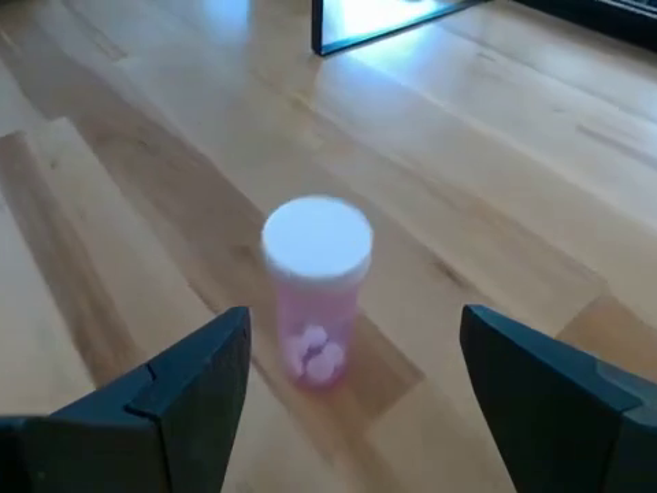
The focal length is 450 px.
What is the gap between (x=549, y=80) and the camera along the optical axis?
11.53 inches

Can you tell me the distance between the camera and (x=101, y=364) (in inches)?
5.72

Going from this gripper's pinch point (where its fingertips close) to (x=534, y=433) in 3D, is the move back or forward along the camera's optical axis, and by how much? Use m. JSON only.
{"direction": "back", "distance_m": 0.032}

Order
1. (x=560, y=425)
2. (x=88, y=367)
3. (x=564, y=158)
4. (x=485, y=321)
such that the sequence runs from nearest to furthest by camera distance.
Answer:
(x=560, y=425) < (x=485, y=321) < (x=88, y=367) < (x=564, y=158)

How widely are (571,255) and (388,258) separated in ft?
0.26

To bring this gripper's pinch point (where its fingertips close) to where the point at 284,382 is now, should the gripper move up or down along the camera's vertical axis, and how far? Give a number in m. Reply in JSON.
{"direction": "down", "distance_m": 0.026}

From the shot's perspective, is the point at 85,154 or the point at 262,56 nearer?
the point at 85,154

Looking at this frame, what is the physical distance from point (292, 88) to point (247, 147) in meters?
0.07

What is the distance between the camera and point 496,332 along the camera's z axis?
0.292 ft

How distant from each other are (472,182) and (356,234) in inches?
5.19

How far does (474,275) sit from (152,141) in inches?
6.80

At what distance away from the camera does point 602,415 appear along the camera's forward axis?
2.42 inches

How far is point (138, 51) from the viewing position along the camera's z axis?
0.976 feet

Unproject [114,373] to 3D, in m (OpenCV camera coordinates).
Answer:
(-0.071, 0.042, 0.144)

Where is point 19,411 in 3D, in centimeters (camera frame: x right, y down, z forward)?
(-9.6, 5.1, 13.4)

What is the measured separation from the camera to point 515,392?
82 mm

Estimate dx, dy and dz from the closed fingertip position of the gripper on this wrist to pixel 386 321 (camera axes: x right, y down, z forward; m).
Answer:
(0.013, 0.009, 0.053)

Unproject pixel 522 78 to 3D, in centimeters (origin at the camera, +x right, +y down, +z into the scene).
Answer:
(12.7, -11.1, 29.3)

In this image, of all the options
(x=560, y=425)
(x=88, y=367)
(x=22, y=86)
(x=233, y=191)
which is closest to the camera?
(x=560, y=425)

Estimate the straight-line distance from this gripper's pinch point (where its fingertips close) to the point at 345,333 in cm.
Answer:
2.1

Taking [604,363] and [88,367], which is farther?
[88,367]

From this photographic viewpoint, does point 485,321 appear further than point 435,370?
No

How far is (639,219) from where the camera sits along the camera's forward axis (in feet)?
0.68

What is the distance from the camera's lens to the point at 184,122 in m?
0.24

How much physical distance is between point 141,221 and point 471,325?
148 millimetres

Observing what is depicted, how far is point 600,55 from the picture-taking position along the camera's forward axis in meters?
0.32

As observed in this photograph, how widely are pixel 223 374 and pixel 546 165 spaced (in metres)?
0.21
